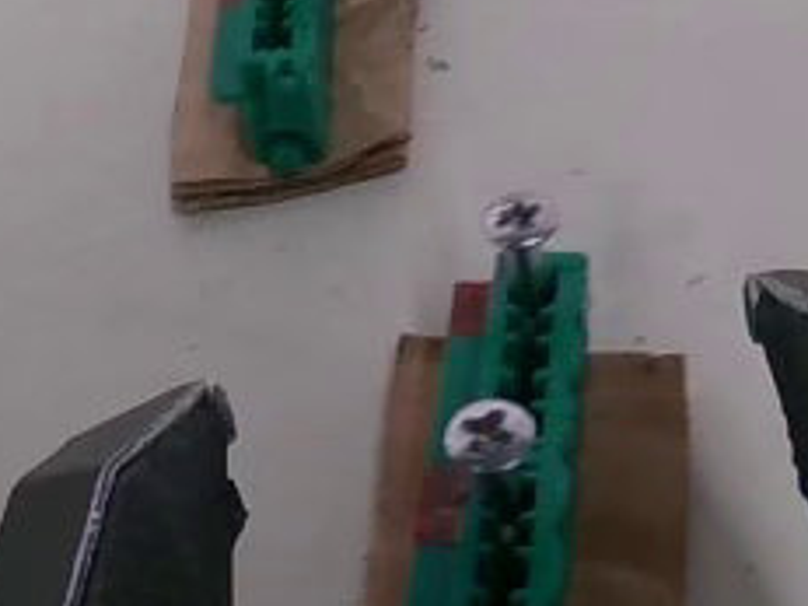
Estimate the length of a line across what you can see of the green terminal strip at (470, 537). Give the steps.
Real span ≈ 1.1 cm
Endpoints: (417, 534), (568, 545)
Span in the image = √((568 - 417)² + (545 - 534)²) = 151 px
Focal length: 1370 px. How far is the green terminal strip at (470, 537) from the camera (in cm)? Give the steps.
Distance = focal length × real span / span in the image = 1370 × 1.1 / 151 = 10.0 cm
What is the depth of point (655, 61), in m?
0.146
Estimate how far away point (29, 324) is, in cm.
12.8
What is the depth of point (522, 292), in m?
0.110
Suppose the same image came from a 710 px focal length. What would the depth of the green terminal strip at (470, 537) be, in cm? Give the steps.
Distance = focal length × real span / span in the image = 710 × 1.1 / 151 = 5.2 cm
